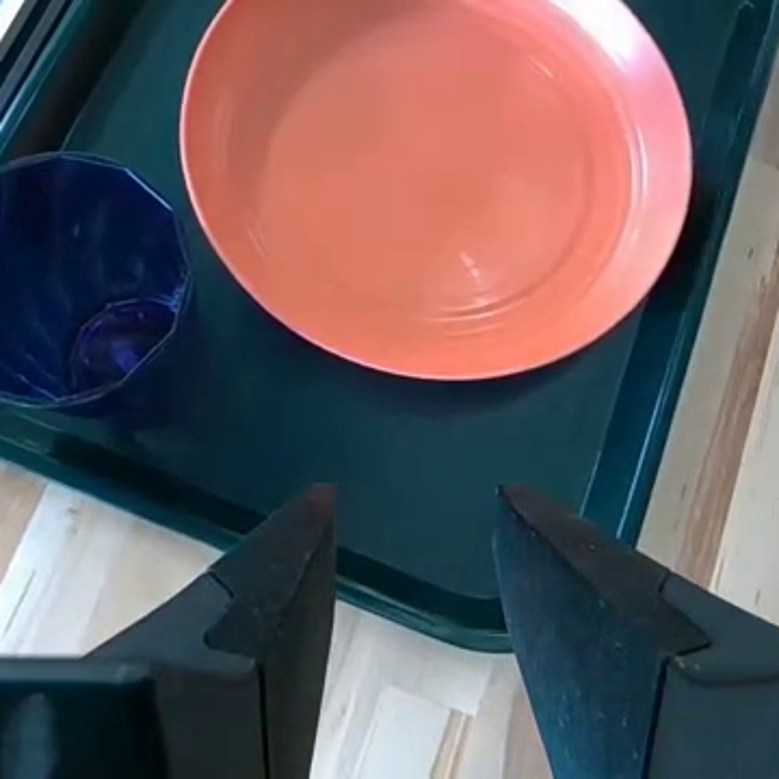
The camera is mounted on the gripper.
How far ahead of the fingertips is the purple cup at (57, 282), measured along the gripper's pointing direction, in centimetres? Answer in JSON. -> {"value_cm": 19.2}
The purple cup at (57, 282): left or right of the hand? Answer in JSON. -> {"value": "left"}
